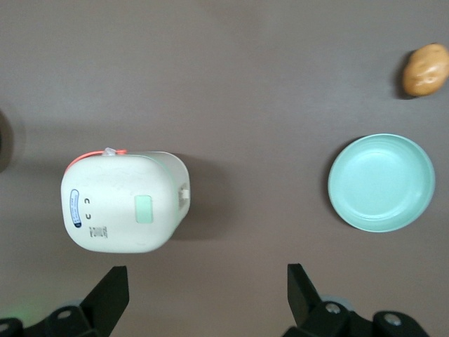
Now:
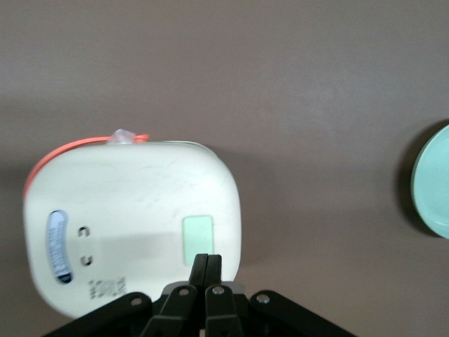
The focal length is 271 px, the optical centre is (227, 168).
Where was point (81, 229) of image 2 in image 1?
[85, 199]
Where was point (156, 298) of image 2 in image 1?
[121, 238]
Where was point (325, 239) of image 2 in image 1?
[267, 225]
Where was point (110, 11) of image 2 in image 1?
[119, 68]
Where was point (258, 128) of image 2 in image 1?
[215, 143]
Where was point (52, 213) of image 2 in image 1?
[72, 190]
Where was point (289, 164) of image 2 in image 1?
[238, 168]
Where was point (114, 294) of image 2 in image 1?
[101, 235]
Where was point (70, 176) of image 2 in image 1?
[80, 172]
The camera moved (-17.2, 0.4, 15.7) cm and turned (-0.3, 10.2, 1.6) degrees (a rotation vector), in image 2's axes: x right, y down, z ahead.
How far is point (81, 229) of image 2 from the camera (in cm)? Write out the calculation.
Match in image 1: (85, 199)
Lens distortion: small
With the camera's turn undone = (85, 199) rotated by (0.3, -10.2, -1.6) degrees = (18, 206)
Parallax in x = 18 - 81 = -63 px
Pixels from centre = 18 - 227 = -209 px
Depth = (focal length * move right - pixels from centre * move ahead) / parallax = (271 * (-17.2) - (-209) * 15.7) / (-63) = (-4661.2 - (-3281.3)) / (-63) = -1379.9 / (-63) = 21.9 cm
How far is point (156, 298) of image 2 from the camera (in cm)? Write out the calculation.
Match in image 1: (121, 238)
Lens distortion: small
With the camera's turn undone = (121, 238) rotated by (0.3, -10.2, -1.6) degrees = (63, 247)
Parallax in x = 63 - 156 = -93 px
Pixels from centre = 63 - 227 = -164 px
Depth = (focal length * move right - pixels from centre * move ahead) / parallax = (271 * (-17.2) - (-164) * 15.7) / (-93) = (-4661.2 - (-2574.8)) / (-93) = -2086.4 / (-93) = 22.4 cm
